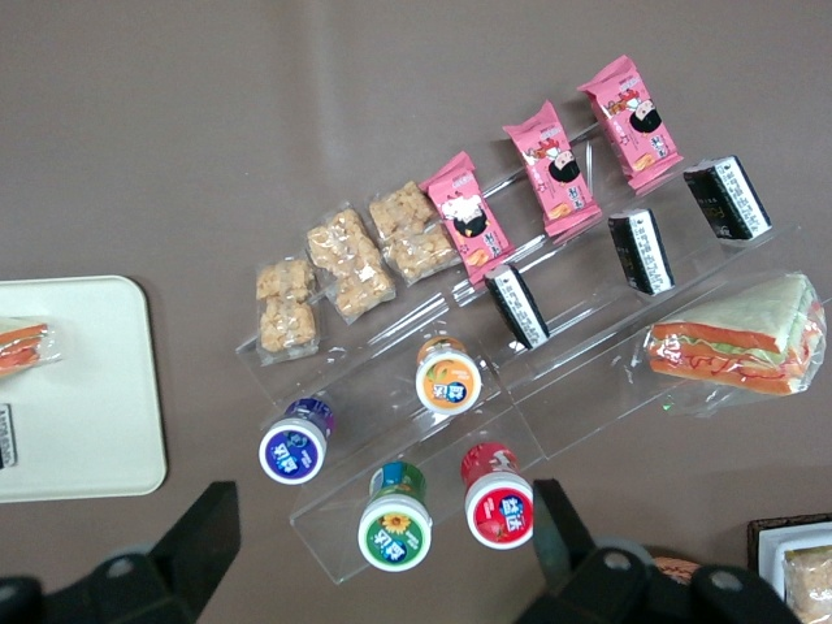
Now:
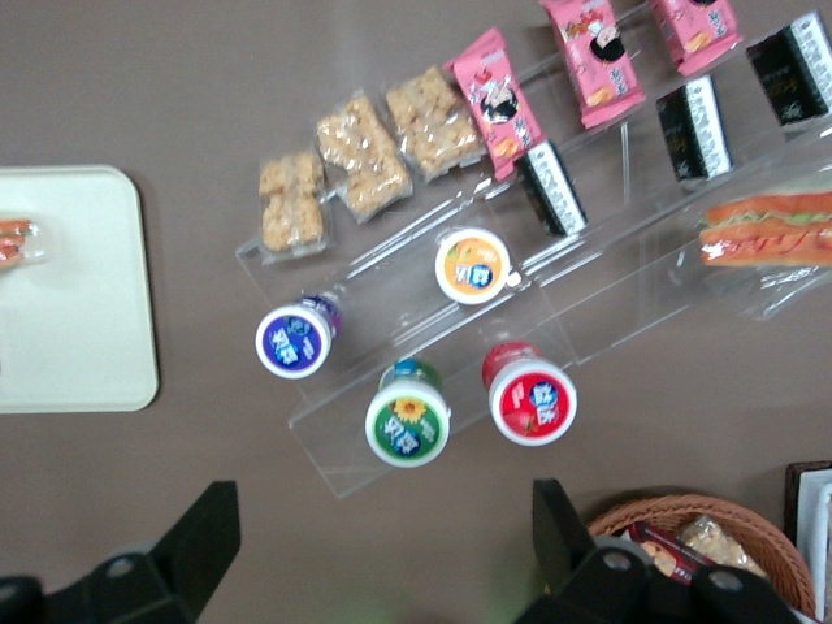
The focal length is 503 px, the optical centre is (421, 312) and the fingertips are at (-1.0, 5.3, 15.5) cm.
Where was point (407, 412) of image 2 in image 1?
[394, 525]
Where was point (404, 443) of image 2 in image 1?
[393, 551]
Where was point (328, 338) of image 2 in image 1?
[323, 446]
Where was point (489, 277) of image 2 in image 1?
[463, 392]
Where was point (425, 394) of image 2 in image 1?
[409, 508]
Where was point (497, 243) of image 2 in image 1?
[469, 363]
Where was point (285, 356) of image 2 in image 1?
[285, 466]
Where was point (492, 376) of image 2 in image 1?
[468, 482]
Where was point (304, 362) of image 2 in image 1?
[303, 470]
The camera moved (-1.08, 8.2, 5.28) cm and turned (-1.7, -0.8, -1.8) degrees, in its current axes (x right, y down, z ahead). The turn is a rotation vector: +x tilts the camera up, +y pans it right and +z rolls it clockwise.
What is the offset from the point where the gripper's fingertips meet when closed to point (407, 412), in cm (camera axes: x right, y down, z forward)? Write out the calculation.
Match in image 1: (394, 525)
Lens distortion: small
Corrected for the turn = (394, 525) rotated by (1.7, 0.8, 1.8) degrees = (395, 507)
Shift in y = 507 - 412 = 95 px
Pixels from centre = 507 - 312 = 195 px
Depth = (focal length * move down - pixels from centre * move ahead) / shift = (503 * 8.2 - 195 * 5.28) / 95 = (4124.6 - 1029.6) / 95 = 3095 / 95 = 32.6 cm
Right of the camera = (x - centre x) * depth / focal length = (407 - 421) * 32.6 / 503 = -0.9 cm
Down from the camera = (y - centre y) * depth / focal length = (412 - 312) * 32.6 / 503 = 6.5 cm
Offset = (right, down, depth) - fingertips = (-0.9, 6.5, 32.6) - (-1.0, 5.3, 15.5) = (0.1, 1.2, 17.1) cm
Between the fingers? no
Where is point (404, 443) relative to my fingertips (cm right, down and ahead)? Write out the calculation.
Match in image 1: (393, 551)
Lens distortion: small
Corrected for the turn = (393, 551) rotated by (1.7, 0.8, 1.8) degrees = (393, 532)
Shift in y = 532 - 443 = 89 px
Pixels from centre = 532 - 312 = 220 px
Depth = (focal length * move down - pixels from centre * move ahead) / shift = (503 * 8.2 - 220 * 5.28) / 89 = (4124.6 - 1161.6) / 89 = 2963 / 89 = 33.3 cm
Right of the camera = (x - centre x) * depth / focal length = (404 - 421) * 33.3 / 503 = -1.1 cm
Down from the camera = (y - centre y) * depth / focal length = (443 - 312) * 33.3 / 503 = 8.7 cm
Offset = (right, down, depth) - fingertips = (-1.1, 8.7, 33.3) - (-1.0, 5.3, 15.5) = (-0.1, 3.4, 17.8) cm
Between the fingers? no
